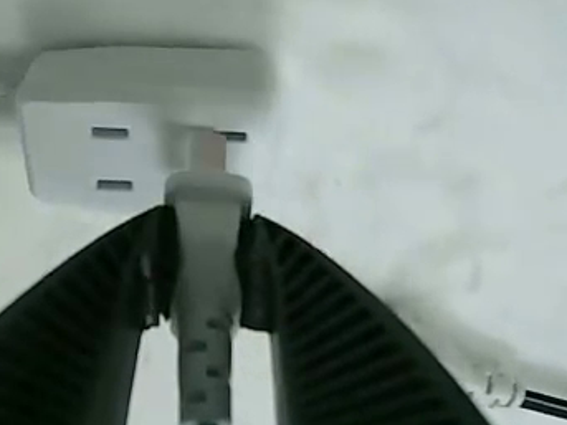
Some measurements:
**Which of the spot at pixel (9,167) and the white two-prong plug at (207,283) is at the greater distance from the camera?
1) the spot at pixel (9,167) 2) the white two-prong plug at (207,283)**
1

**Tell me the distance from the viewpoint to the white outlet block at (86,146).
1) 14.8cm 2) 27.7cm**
1

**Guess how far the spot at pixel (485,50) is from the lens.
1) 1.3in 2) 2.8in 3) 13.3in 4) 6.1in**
4

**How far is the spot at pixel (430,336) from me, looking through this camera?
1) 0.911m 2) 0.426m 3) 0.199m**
3

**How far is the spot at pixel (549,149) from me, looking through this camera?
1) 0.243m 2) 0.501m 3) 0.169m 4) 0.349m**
3

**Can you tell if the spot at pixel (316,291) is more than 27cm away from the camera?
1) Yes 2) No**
2

